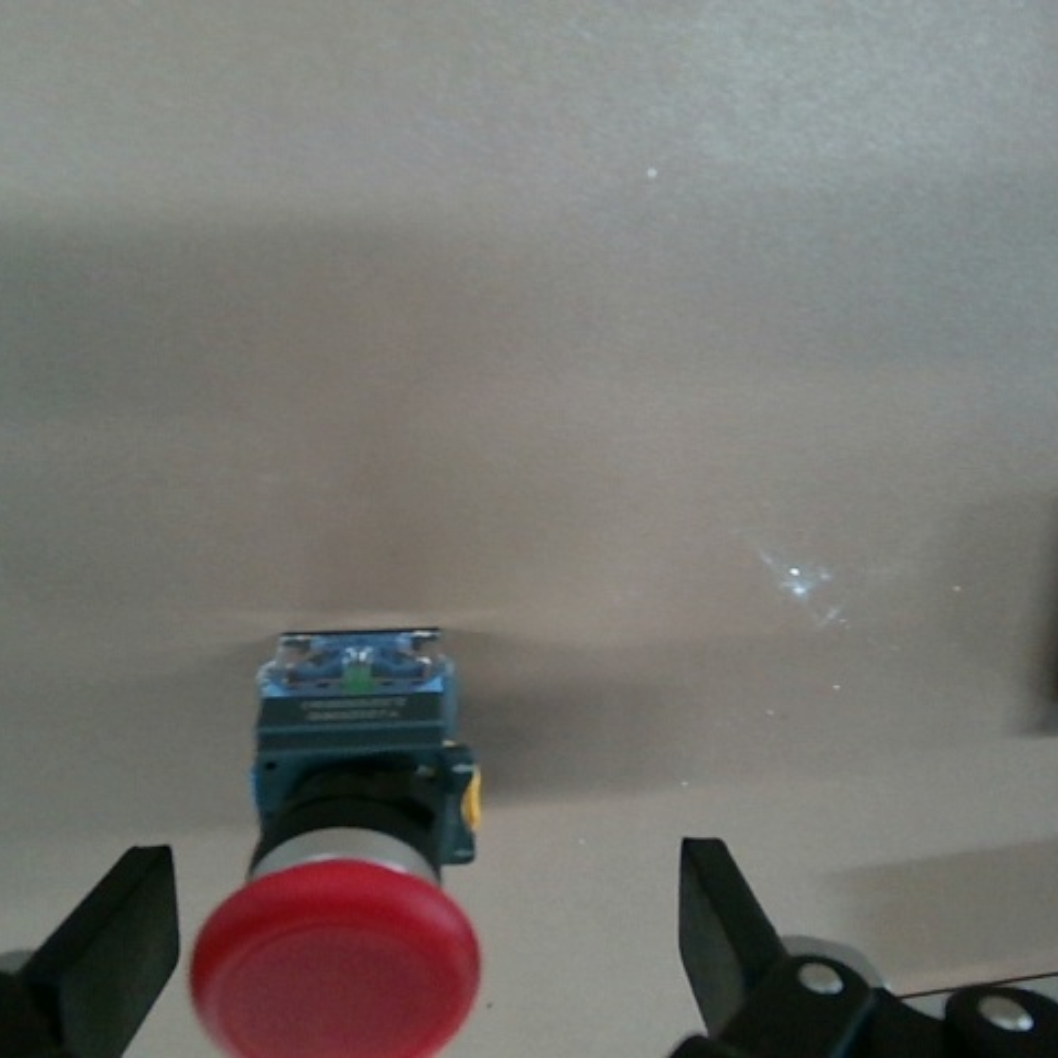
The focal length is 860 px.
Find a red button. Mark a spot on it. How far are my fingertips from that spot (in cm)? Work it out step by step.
Where the fingertips would meet: pixel (433, 861), depth ~ 16.4 cm
Red button: pixel (336, 957), depth ~ 12.0 cm
Forward = object depth - fingertip depth = 12.0 - 16.4 = -4.4 cm
Right of the fingertips ~ -1.1 cm
Down from the fingertips ~ -0.3 cm
Distance = sqrt(forward**2 + right**2 + down**2) = sqrt((-4.4)**2 + (-1.1)**2 + (-0.3)**2) = 4.5 cm
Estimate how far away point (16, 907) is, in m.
0.197
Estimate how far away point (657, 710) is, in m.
0.191
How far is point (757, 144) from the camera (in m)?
0.146
